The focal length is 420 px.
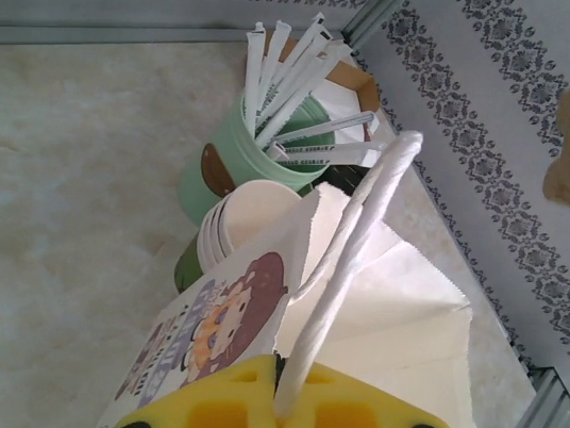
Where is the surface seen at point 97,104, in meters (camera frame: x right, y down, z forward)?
(-0.208, -0.120, 0.460)

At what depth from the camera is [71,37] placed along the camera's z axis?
0.479 meters

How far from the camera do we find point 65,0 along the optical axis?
469 millimetres

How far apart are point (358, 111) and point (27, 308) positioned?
54.6 centimetres

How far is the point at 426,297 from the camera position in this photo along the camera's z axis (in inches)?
9.26

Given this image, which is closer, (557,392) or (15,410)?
(15,410)

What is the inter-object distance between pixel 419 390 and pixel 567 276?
59.3 centimetres

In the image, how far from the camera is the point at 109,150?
446 millimetres

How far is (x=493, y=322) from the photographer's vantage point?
70.0 centimetres

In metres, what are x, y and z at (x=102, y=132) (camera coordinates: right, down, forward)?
(-0.197, -0.088, 0.450)

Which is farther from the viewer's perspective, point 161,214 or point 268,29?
point 268,29

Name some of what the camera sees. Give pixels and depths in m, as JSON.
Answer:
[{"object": "paper bag", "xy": [391, 318], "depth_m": 0.244}, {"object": "pale green holder", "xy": [248, 148], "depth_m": 0.358}]

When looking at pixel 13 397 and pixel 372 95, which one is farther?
pixel 372 95

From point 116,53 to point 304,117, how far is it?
251 mm

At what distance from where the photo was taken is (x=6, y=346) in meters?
0.330

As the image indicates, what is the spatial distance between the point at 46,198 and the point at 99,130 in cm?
9.8

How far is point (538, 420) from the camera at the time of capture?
660mm

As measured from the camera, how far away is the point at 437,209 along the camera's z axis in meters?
0.811
